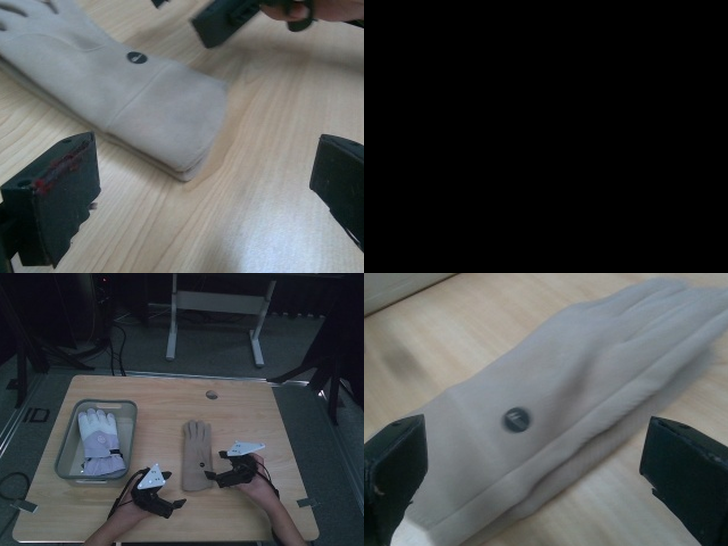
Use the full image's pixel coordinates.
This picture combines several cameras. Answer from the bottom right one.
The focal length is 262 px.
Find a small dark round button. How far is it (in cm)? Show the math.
Pixel: (516, 417)
Endpoints: (503, 420), (529, 420)
Span in pixels = 529 - 503 = 26 px
Actual span: about 1.3 cm
Depth = focal length * actual span / span in pixels = 262 * 1.3 / 26 = 13.1 cm
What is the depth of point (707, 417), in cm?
15.6
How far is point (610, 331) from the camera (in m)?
0.16
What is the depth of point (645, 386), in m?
0.15
